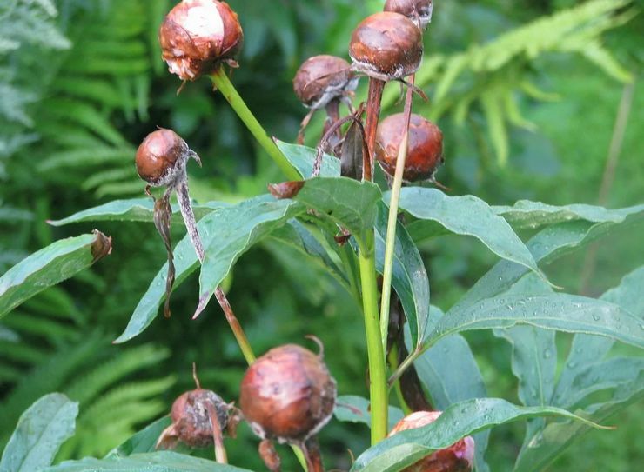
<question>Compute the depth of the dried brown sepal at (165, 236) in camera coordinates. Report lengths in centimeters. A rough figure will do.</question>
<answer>47 centimeters</answer>
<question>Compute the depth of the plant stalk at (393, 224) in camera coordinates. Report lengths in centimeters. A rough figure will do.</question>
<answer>47 centimeters</answer>
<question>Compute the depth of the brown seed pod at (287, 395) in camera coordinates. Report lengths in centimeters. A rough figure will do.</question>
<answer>41 centimeters</answer>
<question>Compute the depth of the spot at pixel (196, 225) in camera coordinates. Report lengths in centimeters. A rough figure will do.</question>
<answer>47 centimeters</answer>
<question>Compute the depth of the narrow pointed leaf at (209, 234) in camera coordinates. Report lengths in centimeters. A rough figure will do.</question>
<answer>45 centimeters</answer>
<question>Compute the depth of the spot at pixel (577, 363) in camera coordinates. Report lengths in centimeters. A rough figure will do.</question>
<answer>60 centimeters</answer>
